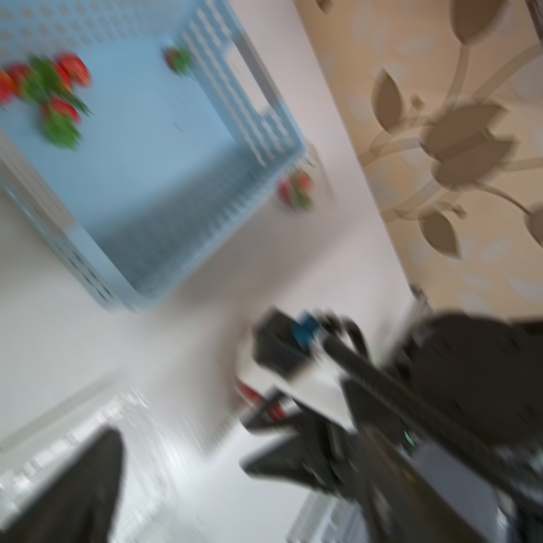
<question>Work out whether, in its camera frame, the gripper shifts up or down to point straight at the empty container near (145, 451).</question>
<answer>Down</answer>
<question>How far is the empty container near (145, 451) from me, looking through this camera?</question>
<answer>About 248 mm</answer>
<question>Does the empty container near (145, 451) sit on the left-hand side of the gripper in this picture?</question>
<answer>Yes</answer>
